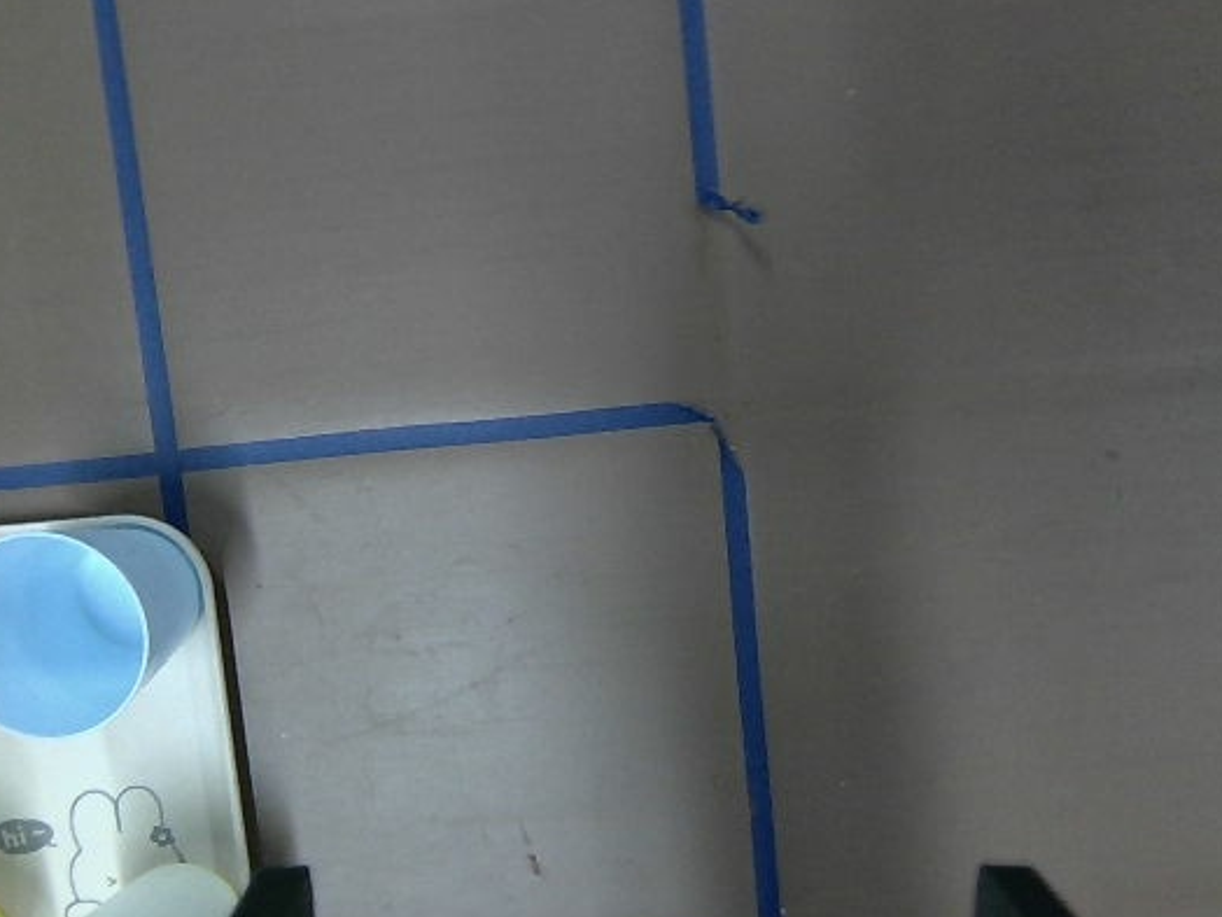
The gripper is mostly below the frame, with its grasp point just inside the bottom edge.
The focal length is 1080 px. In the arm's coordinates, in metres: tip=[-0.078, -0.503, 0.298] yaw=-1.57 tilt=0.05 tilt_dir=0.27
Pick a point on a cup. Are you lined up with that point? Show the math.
Cup: pixel (59, 621)
Where the gripper would land: (614, 584)
Error right in the picture: about -0.234 m
Error up in the picture: about -0.009 m
Picture right, in the arm's axes = (cos(yaw), sin(yaw)) = (cos(-1.57), sin(-1.57)) = (0.001, -1.000)
Picture up, in the arm's axes = (-sin(yaw), cos(yaw)) = (1.000, 0.001)
Move = error right * picture right + error up * picture up = -0.234 * (0.001, -1.000) + (-0.009) * (1.000, 0.001) = (-0.009, 0.234) m
New position = tip + move = (-0.078, -0.503) + (-0.009, 0.234) = (-0.087, -0.269) m
Distance to move = sqrt((-0.009)^2 + 0.234^2) = 0.234 m
Lined up (within 0.02 m)? 0.234 >= 0.02, so no
